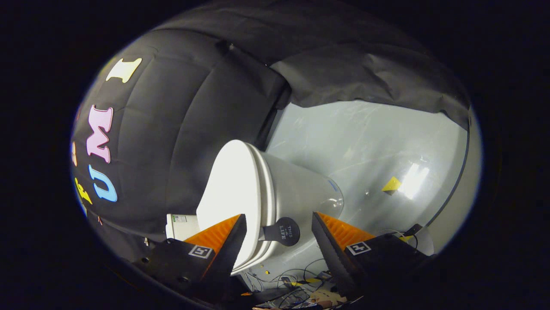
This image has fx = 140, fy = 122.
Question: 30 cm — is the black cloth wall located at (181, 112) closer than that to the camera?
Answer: No.

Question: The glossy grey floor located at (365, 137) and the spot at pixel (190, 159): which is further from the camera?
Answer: The spot at pixel (190, 159).

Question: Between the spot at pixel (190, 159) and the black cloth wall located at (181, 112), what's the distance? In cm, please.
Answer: 34.4 cm.

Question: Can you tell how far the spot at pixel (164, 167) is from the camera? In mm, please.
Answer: 642 mm.

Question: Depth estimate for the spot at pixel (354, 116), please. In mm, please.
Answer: 509 mm.

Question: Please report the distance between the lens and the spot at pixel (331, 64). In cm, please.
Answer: 46.3 cm.

